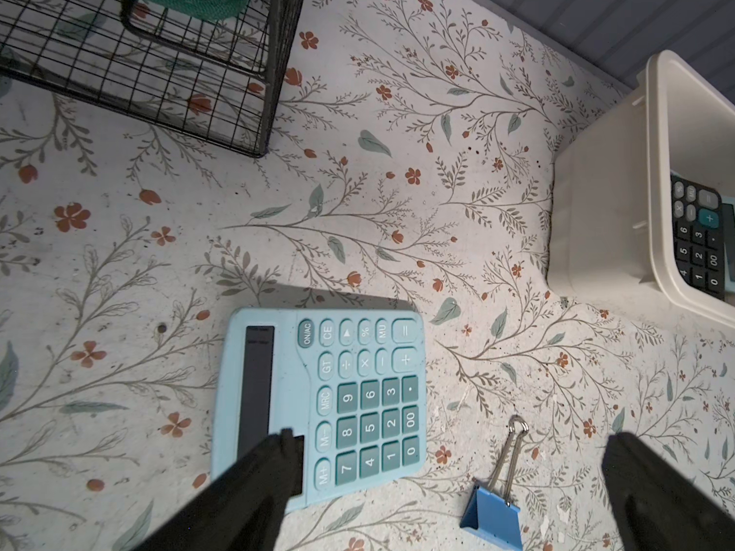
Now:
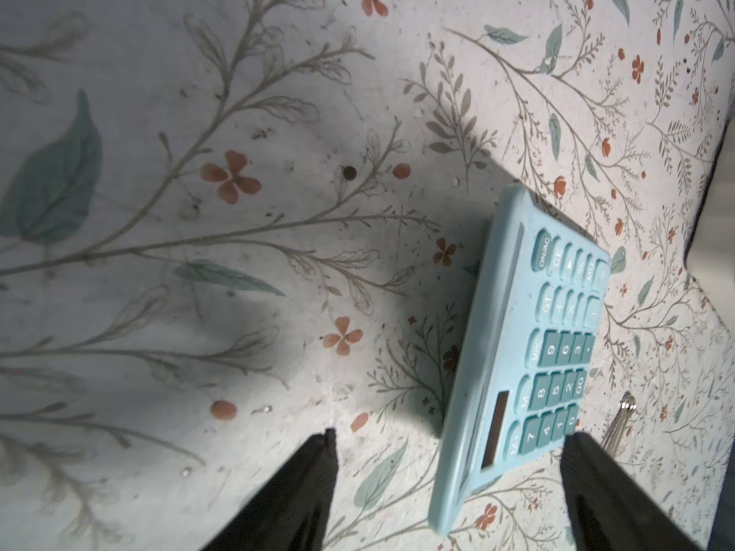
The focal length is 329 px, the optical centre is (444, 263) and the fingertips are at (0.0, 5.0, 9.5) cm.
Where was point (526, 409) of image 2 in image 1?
[332, 447]
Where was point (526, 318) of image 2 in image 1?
[306, 381]
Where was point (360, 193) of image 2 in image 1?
[174, 337]
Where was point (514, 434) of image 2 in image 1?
[319, 468]
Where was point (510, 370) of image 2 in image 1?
[298, 420]
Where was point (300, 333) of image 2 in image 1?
[143, 429]
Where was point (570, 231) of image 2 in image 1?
[346, 310]
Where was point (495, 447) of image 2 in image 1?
[302, 480]
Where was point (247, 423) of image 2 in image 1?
[112, 491]
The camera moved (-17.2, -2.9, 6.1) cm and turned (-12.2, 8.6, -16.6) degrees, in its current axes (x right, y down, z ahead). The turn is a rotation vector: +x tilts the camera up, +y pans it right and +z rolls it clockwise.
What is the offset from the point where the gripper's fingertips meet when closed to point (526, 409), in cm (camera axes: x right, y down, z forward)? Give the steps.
In image 1: (332, 447)
Lens distortion: small
Without the rotation = (332, 447) rotated by (12.2, -8.6, 16.6) degrees = (247, 329)
Parallax in x = 247 − 526 = -279 px
Pixels from centre = 247 − 444 = -197 px
Depth = (focal length × move right − pixels from centre × move ahead) ÷ parallax = (329 × (-17.2) − (-197) × 6.1) ÷ (-279) = (-5658.8 − (-1201.7)) ÷ (-279) = -4457.1 ÷ (-279) = 16.0 cm
Right of the camera ≈ 4.0 cm
Down from the camera ≈ 6.7 cm
Offset = (right, down, depth) − fingertips = (4.0, 6.7, 16.0) − (0.0, 5.0, 9.5) = (4.0, 1.7, 6.5) cm
Between the fingers? no
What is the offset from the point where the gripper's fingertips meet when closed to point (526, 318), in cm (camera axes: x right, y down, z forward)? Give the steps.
In image 1: (306, 381)
Lens distortion: small
Without the rotation = (306, 381) rotated by (12.2, -8.6, 16.6) degrees = (231, 261)
Parallax in x = 231 − 526 = -295 px
Pixels from centre = 231 − 444 = -213 px
Depth = (focal length × move right − pixels from centre × move ahead) ÷ parallax = (329 × (-17.2) − (-213) × 6.1) ÷ (-295) = (-5658.8 − (-1299.3)) ÷ (-295) = -4359.5 ÷ (-295) = 14.8 cm
Right of the camera ≈ 3.7 cm
Down from the camera ≈ 2.3 cm
Offset = (right, down, depth) − fingertips = (3.7, 2.3, 14.8) − (0.0, 5.0, 9.5) = (3.7, -2.7, 5.3) cm
Between the fingers? no
